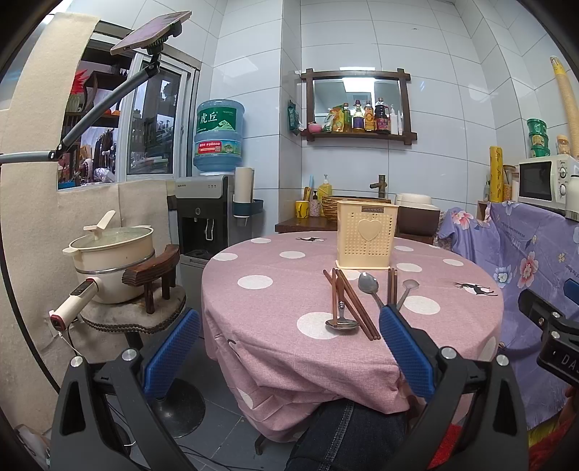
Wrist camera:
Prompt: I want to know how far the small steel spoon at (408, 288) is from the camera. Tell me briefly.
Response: The estimated depth of the small steel spoon at (408, 288) from the camera is 386 mm.

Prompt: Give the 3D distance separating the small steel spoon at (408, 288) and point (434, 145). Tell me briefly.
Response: The small steel spoon at (408, 288) and point (434, 145) sit about 1267 mm from each other.

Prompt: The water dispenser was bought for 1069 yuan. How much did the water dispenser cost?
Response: The water dispenser cost 1069 yuan.

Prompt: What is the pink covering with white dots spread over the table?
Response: A polka-dot tablecloth

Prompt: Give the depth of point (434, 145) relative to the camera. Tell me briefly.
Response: Relative to the camera, point (434, 145) sits at a depth of 1129 mm.

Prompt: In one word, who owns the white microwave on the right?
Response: Unknown

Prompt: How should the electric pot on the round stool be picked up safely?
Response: Unplug it, then keep it level.

